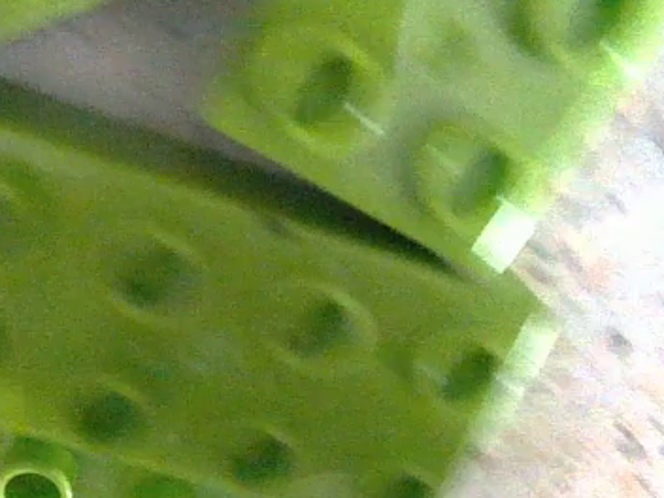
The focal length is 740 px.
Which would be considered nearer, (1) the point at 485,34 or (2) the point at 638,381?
(1) the point at 485,34

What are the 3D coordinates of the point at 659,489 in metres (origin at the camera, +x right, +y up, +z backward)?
(0.048, -0.036, -0.111)

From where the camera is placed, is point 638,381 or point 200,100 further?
point 638,381

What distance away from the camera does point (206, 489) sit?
3.45 inches

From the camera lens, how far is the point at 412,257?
7.4cm

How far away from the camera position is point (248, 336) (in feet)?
0.237

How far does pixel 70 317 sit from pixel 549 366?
6.4 centimetres

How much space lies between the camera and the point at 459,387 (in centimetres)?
7.7

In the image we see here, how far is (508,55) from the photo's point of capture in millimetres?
66

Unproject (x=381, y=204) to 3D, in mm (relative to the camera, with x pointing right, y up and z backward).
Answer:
(4, 4, -70)

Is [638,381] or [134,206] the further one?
[638,381]

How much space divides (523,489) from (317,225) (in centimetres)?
5.9

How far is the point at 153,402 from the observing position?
2.88 inches

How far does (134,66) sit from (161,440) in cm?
4.1

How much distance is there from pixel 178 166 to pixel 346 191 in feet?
0.057

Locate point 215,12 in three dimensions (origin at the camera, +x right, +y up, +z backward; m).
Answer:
(-0.013, 0.025, -0.080)

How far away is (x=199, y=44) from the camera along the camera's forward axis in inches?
3.20

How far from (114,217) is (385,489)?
1.63 inches

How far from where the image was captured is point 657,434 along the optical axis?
107 mm

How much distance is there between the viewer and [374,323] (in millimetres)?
74

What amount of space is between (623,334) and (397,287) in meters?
0.043
